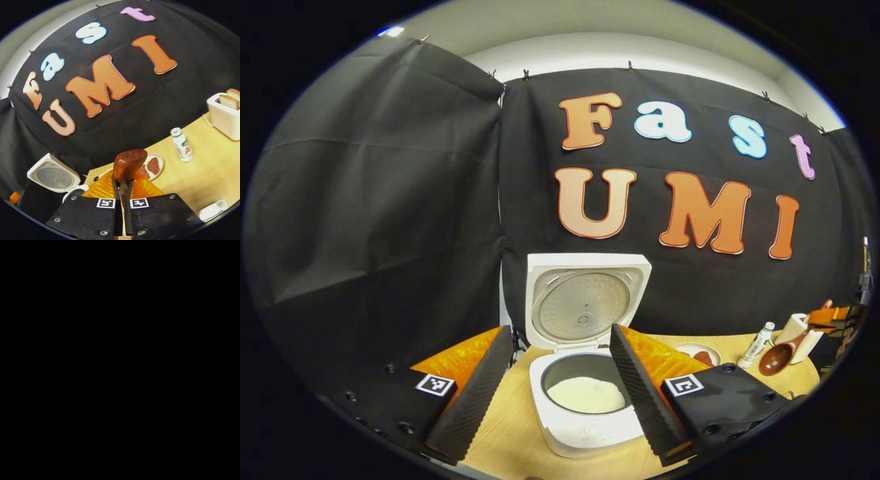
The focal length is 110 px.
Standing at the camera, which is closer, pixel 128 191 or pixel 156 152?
pixel 128 191

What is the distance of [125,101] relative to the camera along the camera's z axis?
64.0 cm

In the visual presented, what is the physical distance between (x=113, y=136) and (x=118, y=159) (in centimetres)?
67.4

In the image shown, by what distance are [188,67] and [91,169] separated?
130.3cm

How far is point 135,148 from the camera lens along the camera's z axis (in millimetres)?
778

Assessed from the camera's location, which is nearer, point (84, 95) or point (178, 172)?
point (178, 172)

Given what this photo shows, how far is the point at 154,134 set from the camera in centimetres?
70.5

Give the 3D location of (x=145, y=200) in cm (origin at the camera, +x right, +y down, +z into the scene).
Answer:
(2.0, 7.1, 5.9)

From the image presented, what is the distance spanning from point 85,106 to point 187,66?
72.5cm

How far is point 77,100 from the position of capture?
2.207ft

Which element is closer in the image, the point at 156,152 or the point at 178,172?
the point at 178,172

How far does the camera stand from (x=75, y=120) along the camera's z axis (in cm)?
74.6

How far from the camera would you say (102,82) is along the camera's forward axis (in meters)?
0.604

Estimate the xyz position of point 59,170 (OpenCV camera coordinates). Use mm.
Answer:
(-278, 258, 380)

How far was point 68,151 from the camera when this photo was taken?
93.2cm

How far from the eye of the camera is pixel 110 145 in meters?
0.802

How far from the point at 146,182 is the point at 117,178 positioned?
0.033 m

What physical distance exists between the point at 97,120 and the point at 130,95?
11.50 inches

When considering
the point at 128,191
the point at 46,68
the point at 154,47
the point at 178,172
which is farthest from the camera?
the point at 46,68

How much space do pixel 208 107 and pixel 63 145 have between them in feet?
3.825

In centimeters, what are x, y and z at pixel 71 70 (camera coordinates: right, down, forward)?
(-32.2, -37.2, 59.1)

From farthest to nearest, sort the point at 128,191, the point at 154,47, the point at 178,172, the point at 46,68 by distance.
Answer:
the point at 46,68
the point at 154,47
the point at 178,172
the point at 128,191

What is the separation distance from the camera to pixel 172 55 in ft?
1.537
